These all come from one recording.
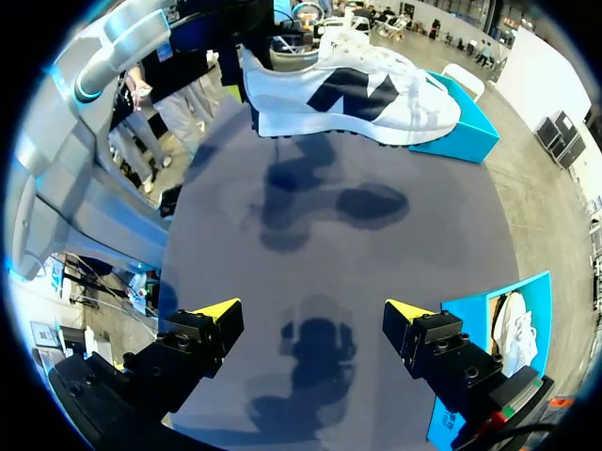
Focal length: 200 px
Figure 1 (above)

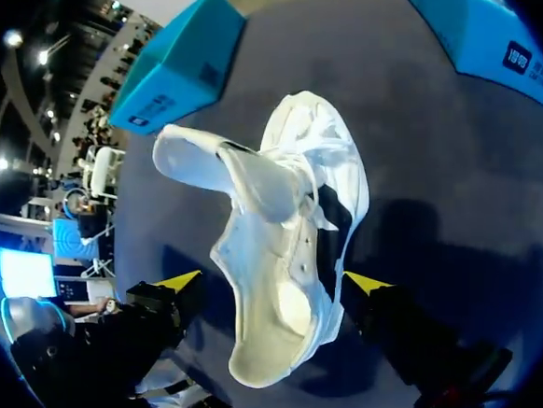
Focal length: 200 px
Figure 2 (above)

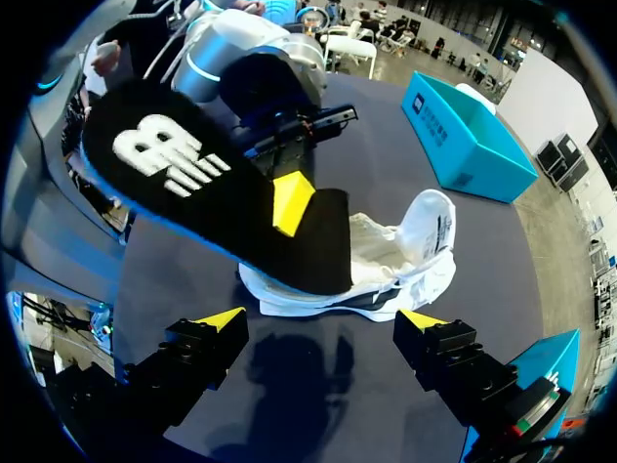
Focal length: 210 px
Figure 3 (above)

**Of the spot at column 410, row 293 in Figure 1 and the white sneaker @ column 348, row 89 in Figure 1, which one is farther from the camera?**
The spot at column 410, row 293 in Figure 1

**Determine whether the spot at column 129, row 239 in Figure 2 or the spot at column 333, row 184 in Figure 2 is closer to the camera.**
The spot at column 333, row 184 in Figure 2

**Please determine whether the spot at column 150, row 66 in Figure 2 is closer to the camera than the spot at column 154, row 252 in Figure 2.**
No

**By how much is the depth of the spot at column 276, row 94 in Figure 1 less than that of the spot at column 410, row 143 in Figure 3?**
26.1 cm

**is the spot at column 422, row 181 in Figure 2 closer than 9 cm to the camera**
No

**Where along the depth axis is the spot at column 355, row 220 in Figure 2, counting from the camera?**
16.9 cm

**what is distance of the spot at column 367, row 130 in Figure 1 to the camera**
20.5 cm

